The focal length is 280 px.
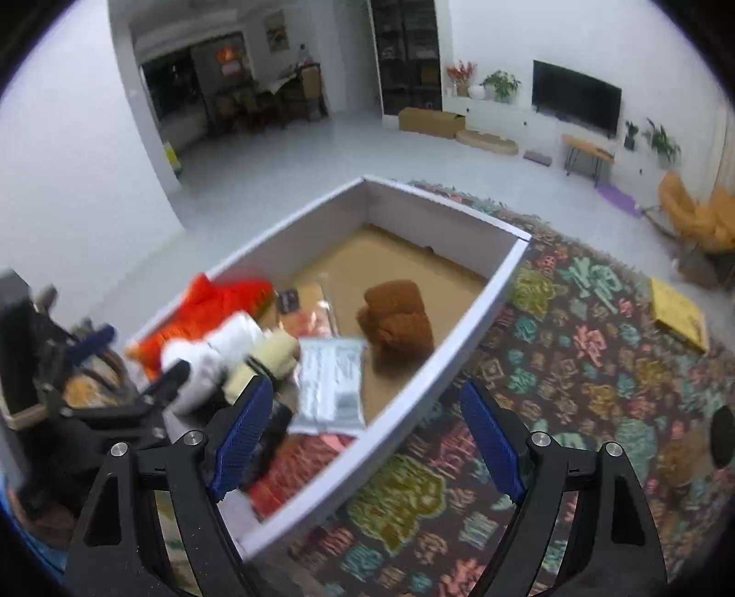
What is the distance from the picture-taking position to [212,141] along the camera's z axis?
356.4cm

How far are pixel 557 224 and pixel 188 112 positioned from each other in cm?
516.4

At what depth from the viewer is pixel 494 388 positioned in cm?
31.9

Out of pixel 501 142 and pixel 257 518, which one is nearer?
pixel 257 518

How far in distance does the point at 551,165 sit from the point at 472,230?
8.038 ft

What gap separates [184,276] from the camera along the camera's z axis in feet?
4.83

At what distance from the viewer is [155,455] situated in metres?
0.06

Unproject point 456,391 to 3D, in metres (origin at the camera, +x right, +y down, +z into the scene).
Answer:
(0.114, 0.107, 0.324)

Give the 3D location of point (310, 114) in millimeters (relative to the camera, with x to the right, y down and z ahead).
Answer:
(-710, -2538, 3159)

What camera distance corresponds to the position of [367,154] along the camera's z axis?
2190 millimetres

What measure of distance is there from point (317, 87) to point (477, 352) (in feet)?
12.94

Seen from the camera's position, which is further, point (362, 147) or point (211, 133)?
point (211, 133)

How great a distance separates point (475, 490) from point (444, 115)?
114.83 inches

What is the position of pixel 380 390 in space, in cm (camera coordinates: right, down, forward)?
(2.0, 10.4, 33.1)

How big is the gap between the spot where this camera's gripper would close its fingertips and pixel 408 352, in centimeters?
22.3

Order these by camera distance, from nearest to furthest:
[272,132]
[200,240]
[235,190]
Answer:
[200,240], [235,190], [272,132]

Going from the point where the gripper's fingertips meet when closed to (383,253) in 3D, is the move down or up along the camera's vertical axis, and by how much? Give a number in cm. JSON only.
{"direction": "up", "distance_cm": 12.5}

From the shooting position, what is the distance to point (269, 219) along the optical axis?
169.6 centimetres

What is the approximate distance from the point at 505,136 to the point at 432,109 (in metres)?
0.86

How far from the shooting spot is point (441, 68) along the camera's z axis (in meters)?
2.10

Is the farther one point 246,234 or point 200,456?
point 246,234

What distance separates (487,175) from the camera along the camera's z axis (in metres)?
1.82

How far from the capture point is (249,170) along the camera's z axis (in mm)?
2346

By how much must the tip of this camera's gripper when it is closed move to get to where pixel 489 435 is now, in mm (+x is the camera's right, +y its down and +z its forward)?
(42, 9, -45)

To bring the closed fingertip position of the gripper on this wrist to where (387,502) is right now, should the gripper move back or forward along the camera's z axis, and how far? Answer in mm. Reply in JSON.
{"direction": "forward", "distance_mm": 119}

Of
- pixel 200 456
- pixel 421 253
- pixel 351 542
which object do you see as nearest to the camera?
pixel 200 456

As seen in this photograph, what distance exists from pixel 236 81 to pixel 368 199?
4.60 m
